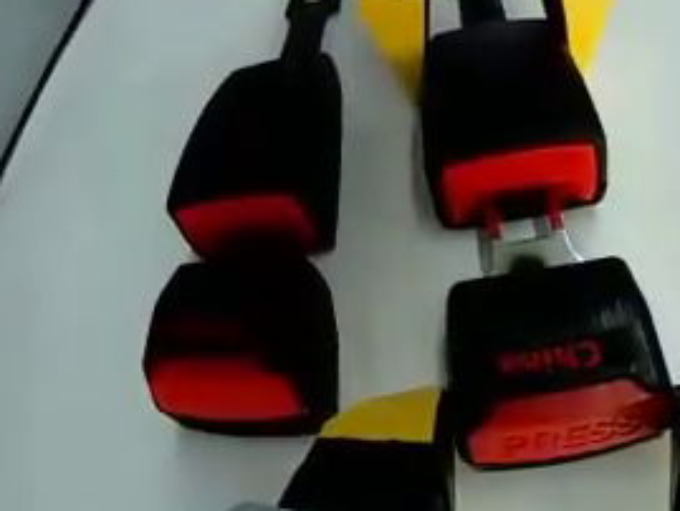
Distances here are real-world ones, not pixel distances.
point [451, 175] distance from point [120, 145] ... 172 millimeters.
point [461, 261] ↔ point [157, 110] distance ... 167 millimeters.
point [666, 132] → point [324, 400] length ... 140 millimeters.
